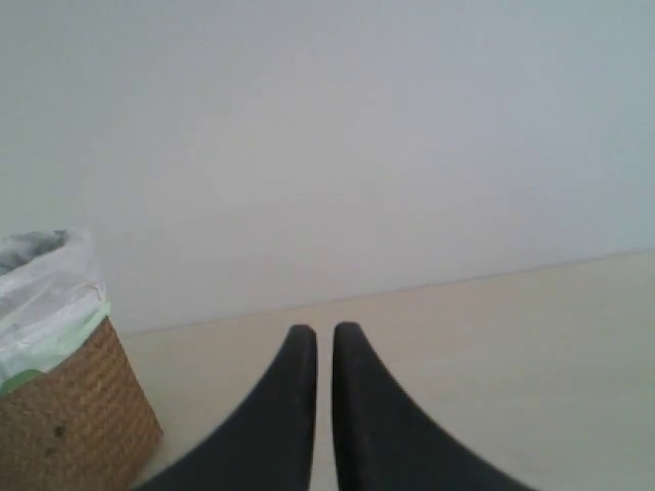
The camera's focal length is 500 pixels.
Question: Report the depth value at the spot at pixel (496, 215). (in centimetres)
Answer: 64.1 centimetres

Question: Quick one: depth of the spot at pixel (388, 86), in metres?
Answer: 0.614 metres

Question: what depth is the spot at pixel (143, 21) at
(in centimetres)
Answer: 65.7 centimetres

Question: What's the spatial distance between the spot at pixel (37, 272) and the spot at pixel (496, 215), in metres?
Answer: 0.507 metres

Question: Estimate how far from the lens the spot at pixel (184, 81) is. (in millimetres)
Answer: 674 millimetres

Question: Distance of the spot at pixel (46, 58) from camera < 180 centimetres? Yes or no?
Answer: Yes

